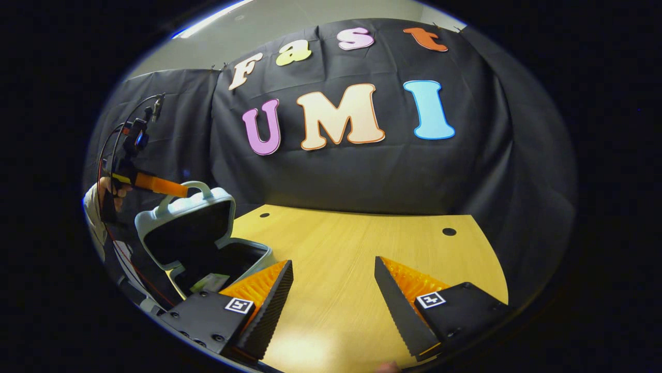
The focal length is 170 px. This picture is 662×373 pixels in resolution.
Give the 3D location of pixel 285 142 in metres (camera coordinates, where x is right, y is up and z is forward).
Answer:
(-0.222, 0.265, 0.759)

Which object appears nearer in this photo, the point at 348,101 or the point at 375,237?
the point at 375,237

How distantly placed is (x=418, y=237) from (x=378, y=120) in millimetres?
536

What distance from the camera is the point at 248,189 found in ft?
3.12

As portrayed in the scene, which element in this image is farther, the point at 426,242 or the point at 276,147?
the point at 276,147

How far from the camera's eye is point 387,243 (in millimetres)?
503

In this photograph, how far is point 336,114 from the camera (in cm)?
65.3

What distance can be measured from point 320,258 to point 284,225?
0.29 m

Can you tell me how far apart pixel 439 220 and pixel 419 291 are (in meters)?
0.64

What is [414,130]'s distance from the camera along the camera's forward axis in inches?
22.83

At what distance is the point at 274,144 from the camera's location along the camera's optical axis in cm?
76.6

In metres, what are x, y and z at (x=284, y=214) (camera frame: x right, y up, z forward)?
(-0.235, -0.136, 0.798)

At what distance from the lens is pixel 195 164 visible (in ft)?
2.71

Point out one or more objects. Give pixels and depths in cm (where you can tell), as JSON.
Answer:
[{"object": "light green skin care pack", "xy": [209, 282]}, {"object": "wooden table", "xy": [362, 243], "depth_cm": 52.8}, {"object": "handle", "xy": [202, 186]}]

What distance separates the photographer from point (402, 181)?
2.154 feet

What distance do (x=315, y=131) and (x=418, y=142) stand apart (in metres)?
0.45

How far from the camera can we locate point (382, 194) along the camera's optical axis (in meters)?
0.70

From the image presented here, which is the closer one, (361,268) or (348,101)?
(361,268)
